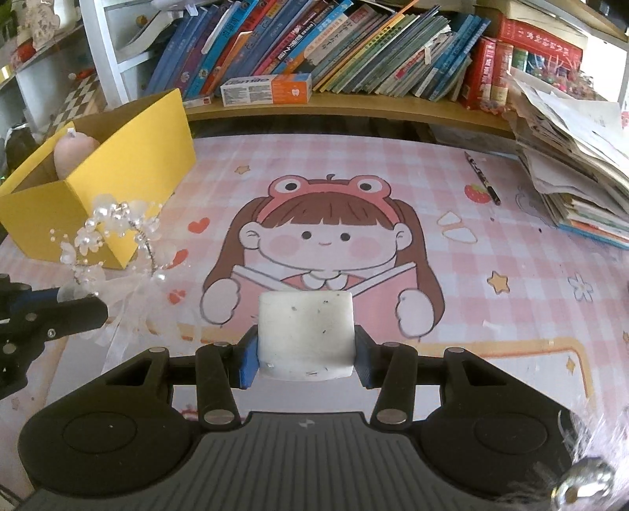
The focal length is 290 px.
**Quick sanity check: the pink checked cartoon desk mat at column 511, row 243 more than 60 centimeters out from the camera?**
nope

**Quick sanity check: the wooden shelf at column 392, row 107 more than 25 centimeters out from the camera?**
yep

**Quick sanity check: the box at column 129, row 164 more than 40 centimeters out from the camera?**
nope

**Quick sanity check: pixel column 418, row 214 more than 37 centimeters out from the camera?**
nope

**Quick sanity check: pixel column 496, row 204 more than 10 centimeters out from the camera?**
yep

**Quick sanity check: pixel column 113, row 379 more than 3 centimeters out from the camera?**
yep

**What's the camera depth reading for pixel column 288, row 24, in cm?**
35.7

